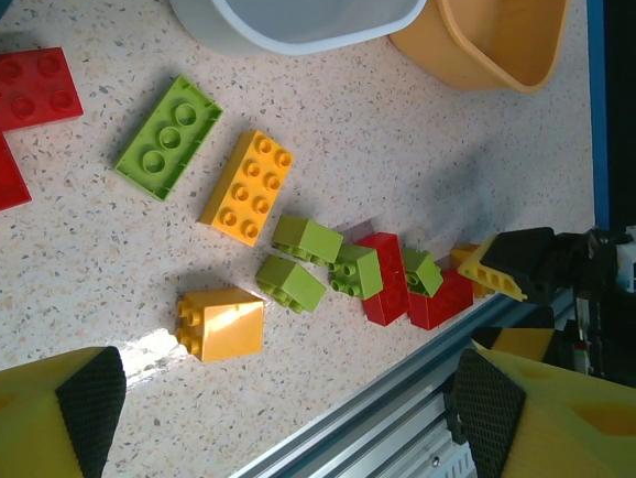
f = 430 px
<question>Should the TCP slide left or right to align with the green lego located at column 175, row 130?</question>
<answer>Left</answer>
<question>How far to go forward till I'm level with the green lego located at column 175, row 130? (in inches)</question>
<answer>Roughly 6.4 inches</answer>
